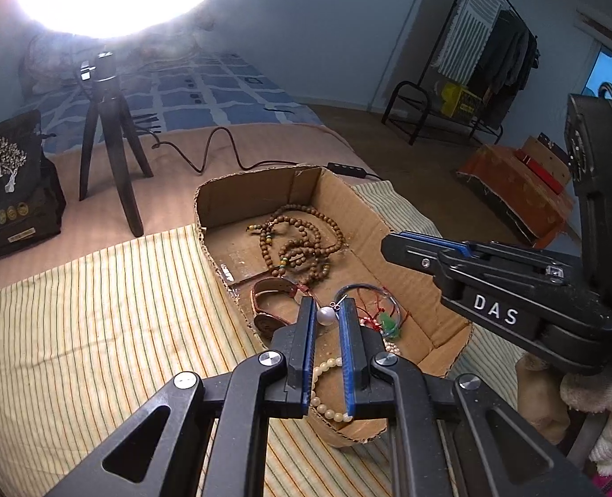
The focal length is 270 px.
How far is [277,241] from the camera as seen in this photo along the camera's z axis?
29.7 centimetres

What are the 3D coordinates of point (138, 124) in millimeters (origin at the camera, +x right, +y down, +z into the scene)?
(-350, -248, 445)

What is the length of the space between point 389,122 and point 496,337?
190.7cm

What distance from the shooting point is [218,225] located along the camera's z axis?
0.291 m

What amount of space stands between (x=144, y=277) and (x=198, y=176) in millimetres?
181

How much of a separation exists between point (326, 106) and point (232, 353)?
1862mm

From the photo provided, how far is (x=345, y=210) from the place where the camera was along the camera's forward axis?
12.41 inches

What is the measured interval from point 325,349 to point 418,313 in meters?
0.109

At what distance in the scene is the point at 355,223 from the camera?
30.9 cm

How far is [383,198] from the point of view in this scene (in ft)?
1.373

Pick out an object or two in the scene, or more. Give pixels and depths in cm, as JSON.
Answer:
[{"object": "pearl earring", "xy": [327, 316], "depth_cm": 12.5}, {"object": "green pendant", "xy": [388, 322], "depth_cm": 25.1}, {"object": "cardboard box", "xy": [245, 187], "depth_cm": 28.3}, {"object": "leather strap", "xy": [272, 298], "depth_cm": 25.2}, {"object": "striped cloth", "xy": [103, 311], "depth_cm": 19.5}]

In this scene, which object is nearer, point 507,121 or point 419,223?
point 419,223

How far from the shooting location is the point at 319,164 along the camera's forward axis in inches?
18.00

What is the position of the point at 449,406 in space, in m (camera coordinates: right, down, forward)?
(0.039, 0.046, 0.060)

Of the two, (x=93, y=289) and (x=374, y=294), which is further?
(x=374, y=294)

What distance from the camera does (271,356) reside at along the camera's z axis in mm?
81

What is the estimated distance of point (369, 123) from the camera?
1.684 meters

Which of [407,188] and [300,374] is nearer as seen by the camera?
[300,374]
